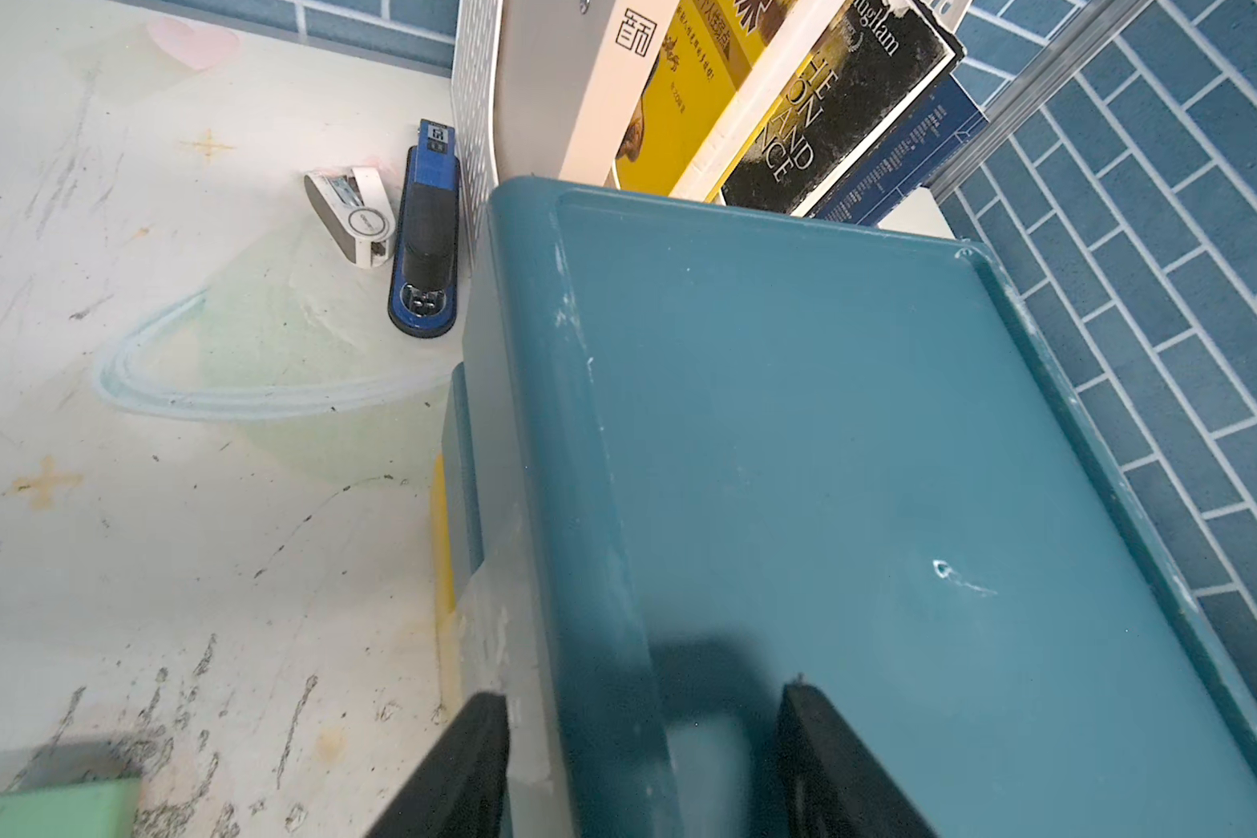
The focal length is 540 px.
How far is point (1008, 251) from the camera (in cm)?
69.3
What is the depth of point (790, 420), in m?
0.131
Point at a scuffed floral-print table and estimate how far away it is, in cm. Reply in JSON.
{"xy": [56, 502], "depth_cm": 24.6}
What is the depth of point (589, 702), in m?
0.079
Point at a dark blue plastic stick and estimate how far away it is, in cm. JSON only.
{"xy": [426, 233], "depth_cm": 33.2}
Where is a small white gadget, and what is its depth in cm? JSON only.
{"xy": [351, 214], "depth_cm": 34.2}
